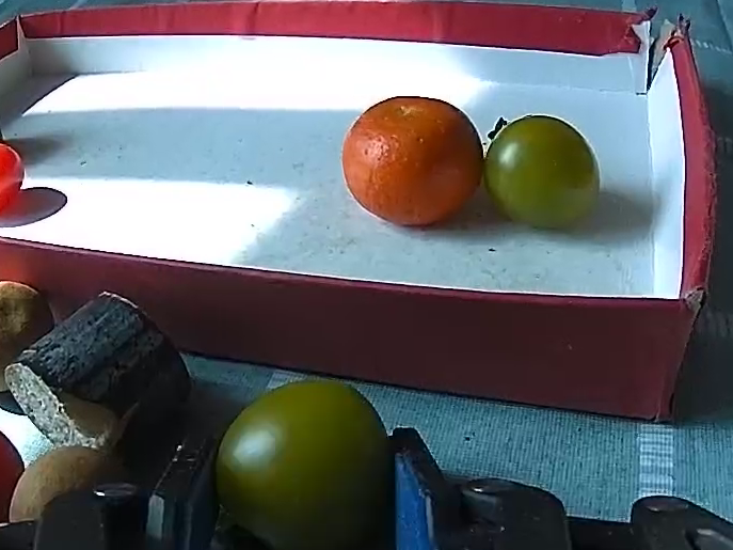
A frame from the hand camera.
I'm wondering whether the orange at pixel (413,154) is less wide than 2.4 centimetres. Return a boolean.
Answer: False
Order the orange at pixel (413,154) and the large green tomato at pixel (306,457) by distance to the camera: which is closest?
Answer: The large green tomato
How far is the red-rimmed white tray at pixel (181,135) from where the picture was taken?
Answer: About 32.1 centimetres
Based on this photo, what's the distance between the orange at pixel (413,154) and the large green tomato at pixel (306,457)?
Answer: About 12.9 centimetres
